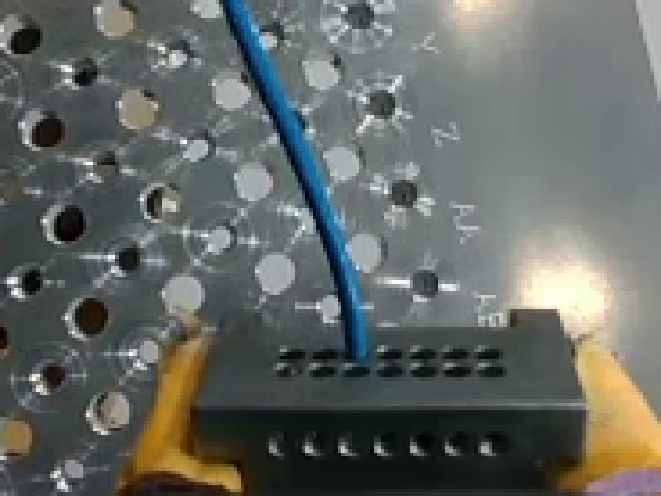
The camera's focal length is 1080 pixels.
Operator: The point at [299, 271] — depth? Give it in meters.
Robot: 0.229 meters
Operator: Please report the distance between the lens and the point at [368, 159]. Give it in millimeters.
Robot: 232 millimeters
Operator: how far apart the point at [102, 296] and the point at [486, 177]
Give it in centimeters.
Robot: 8.6 centimeters
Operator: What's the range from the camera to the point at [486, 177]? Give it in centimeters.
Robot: 23.4 centimeters
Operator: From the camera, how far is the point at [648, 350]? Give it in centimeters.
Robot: 23.6 centimeters
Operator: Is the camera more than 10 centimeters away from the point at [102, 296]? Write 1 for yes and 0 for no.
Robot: 1
